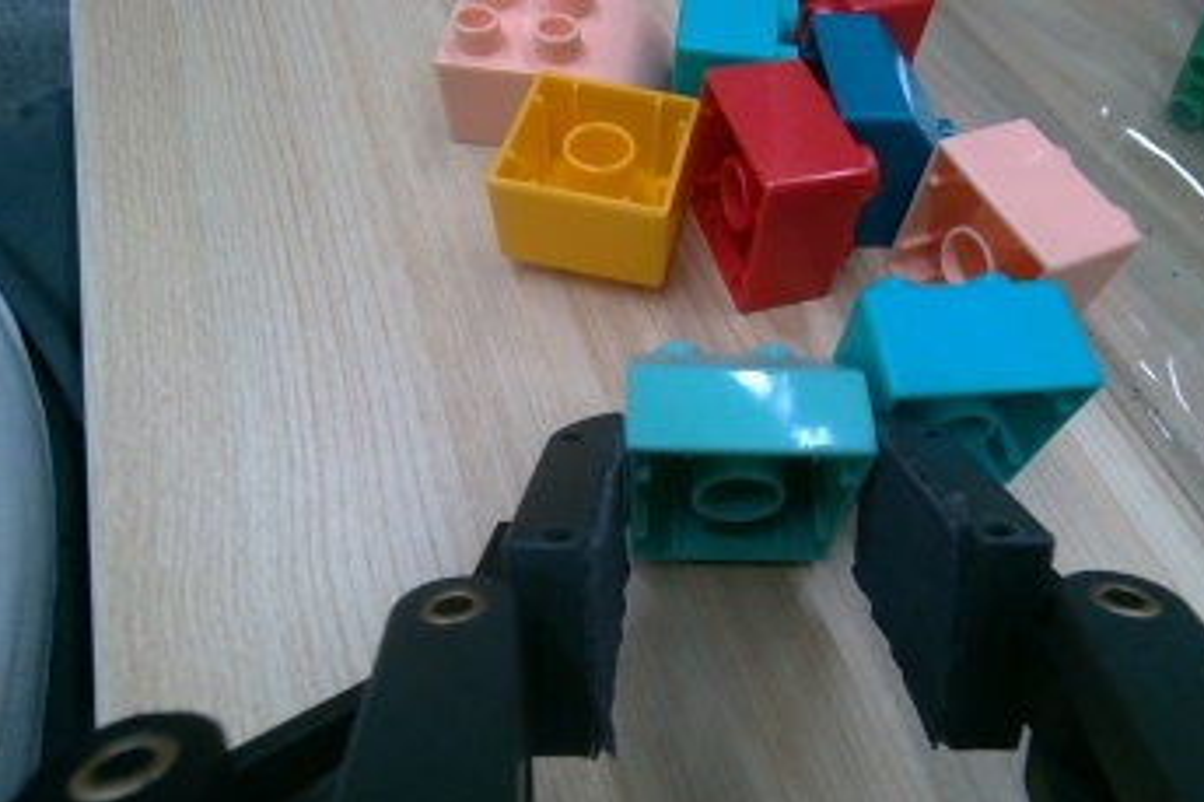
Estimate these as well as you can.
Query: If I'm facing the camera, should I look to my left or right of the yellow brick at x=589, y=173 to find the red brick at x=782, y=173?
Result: left
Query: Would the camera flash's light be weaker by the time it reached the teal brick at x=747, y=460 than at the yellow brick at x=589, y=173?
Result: no
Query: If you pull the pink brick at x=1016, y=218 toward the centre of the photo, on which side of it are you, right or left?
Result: left
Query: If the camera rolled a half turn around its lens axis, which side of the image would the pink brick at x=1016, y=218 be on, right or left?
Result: left
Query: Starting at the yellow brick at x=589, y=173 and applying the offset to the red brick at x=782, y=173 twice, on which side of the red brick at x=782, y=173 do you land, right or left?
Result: right
